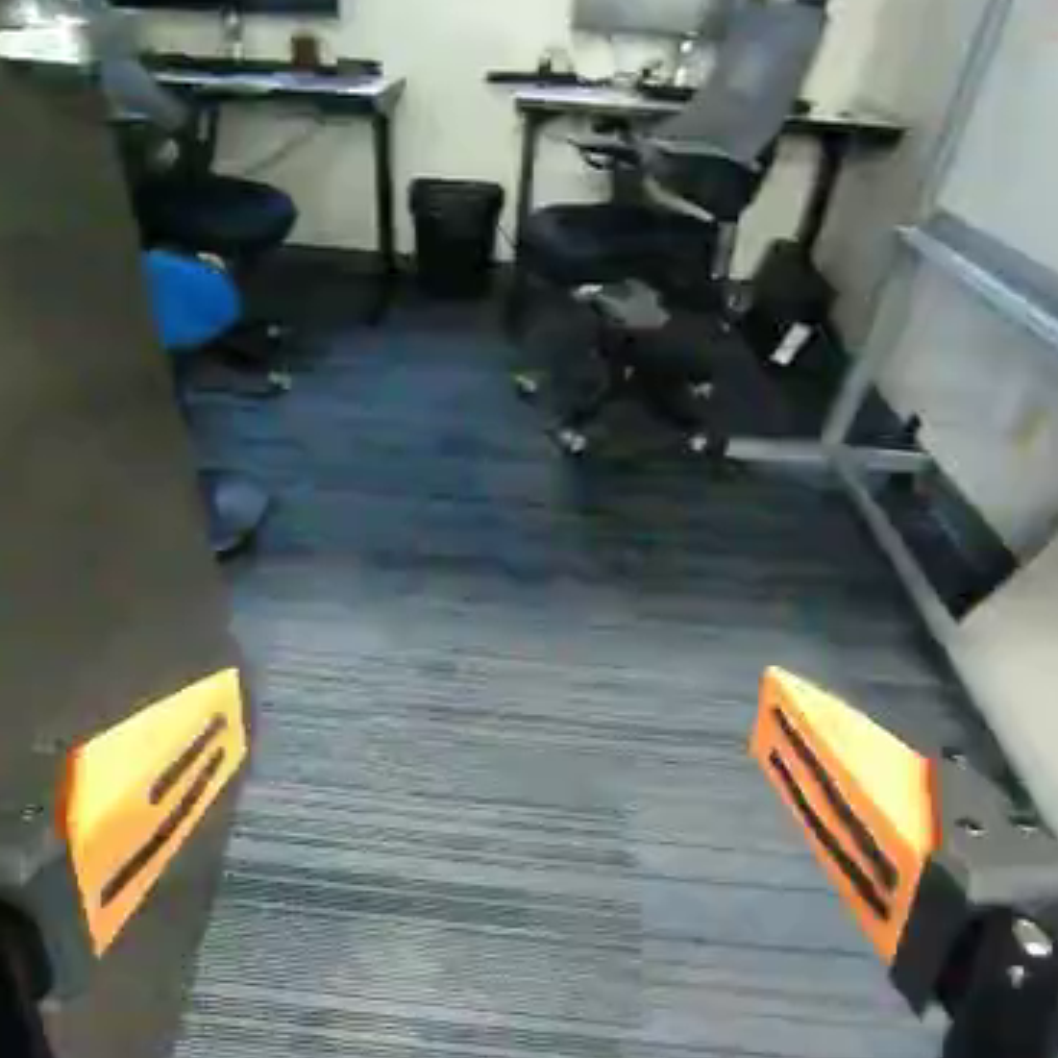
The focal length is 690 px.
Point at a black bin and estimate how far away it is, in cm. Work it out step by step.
Location: (454, 214)
Edges: (416, 239), (494, 239)
Size in pixels = 494 − 416 = 78 px
True size ≈ 31.2 cm
Distance = focal length × true size ÷ size in pixels = 690 × 31.2 ÷ 78 = 276.0 cm
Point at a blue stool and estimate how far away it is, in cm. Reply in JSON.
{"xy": [191, 295], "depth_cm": 122.7}
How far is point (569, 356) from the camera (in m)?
2.456
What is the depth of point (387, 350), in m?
2.424
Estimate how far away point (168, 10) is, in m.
2.524
